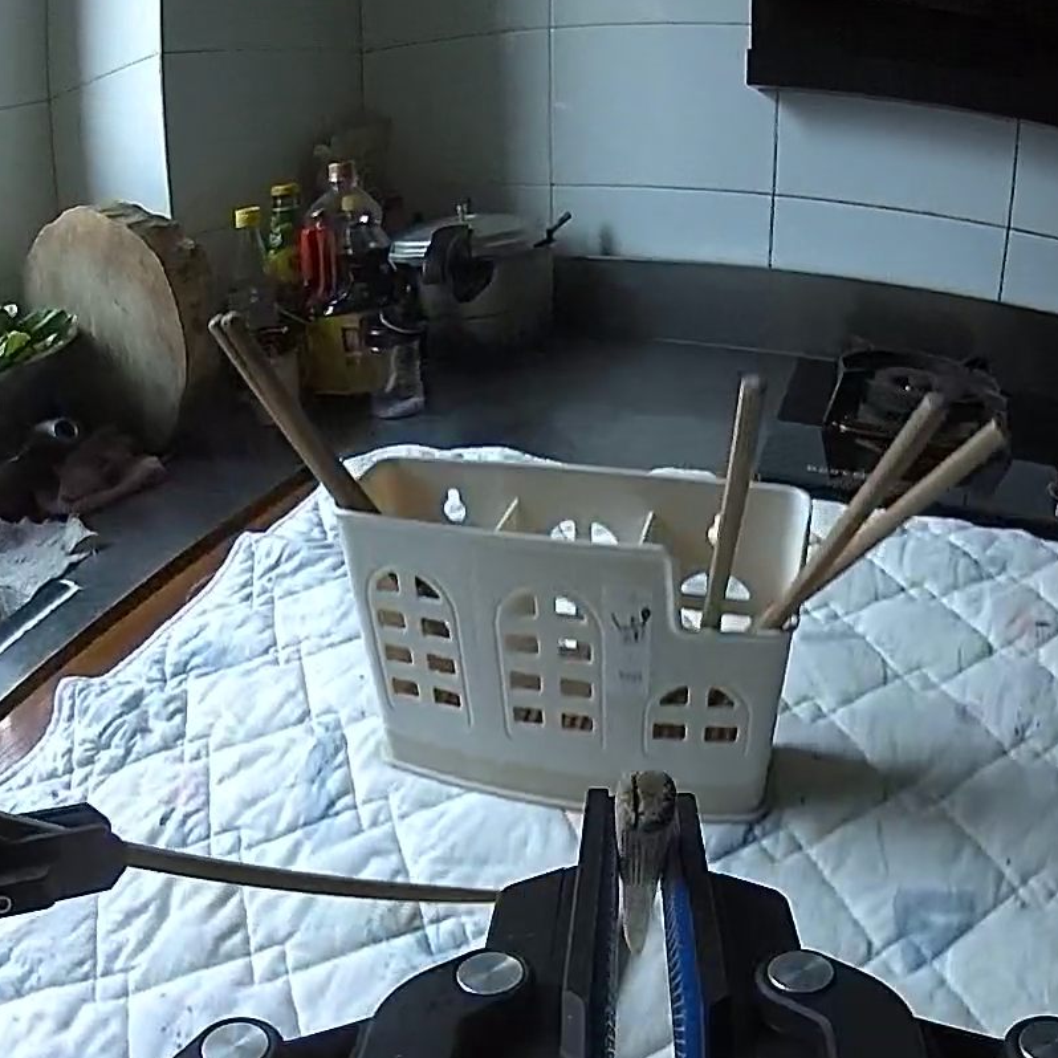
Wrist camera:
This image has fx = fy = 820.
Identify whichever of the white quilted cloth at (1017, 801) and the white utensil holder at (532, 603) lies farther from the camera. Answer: The white quilted cloth.
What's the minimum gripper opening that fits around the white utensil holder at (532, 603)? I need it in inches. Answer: 7.2 in.
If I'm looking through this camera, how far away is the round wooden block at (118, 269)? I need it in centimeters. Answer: 67.5 cm.
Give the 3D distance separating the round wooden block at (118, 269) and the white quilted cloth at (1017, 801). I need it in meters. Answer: 0.908 m.
